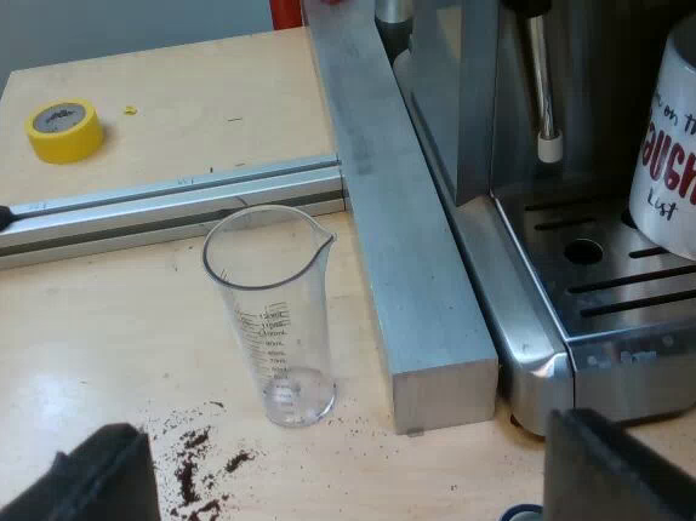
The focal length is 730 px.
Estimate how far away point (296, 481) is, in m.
0.371
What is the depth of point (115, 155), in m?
0.590
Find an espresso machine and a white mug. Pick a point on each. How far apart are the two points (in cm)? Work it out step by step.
Espresso machine: at (501, 97), depth ≈ 37.5 cm
White mug: at (674, 158), depth ≈ 34.1 cm
Offset in the image plane ≈ 8.1 cm
Depth offset = 37.5 - 34.1 = 3.4 cm
Total distance = √(offset in the image plane² + depth offset²) = √(8.1² + 3.4²) = 8.8 cm
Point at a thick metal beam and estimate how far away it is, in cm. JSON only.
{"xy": [399, 230], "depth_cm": 41.3}
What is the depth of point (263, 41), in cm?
69.3
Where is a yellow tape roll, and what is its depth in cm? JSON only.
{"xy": [66, 130], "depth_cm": 58.2}
